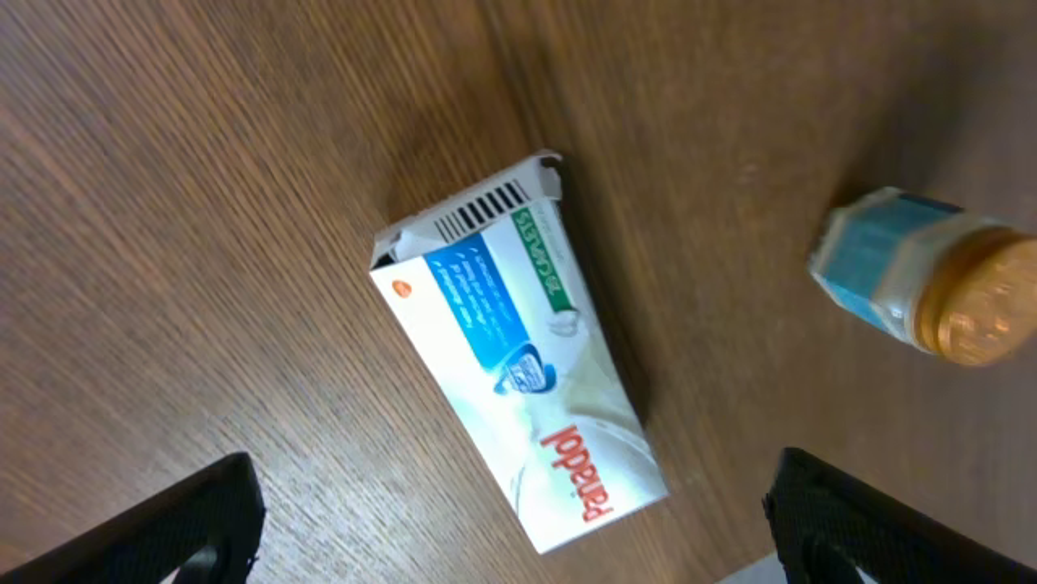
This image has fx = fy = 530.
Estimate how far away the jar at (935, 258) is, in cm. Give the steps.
Actual size ~ 4.1 cm
Edges: (905, 341), (955, 208)
Size in pixels = sqrt((955 - 905)**2 + (341 - 208)**2) = 142 px
Distance = focal length * actual size / size in pixels = 530 * 4.1 / 142 = 15.3 cm
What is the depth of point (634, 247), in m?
0.172
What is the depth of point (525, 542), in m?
0.216
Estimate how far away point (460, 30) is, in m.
0.135
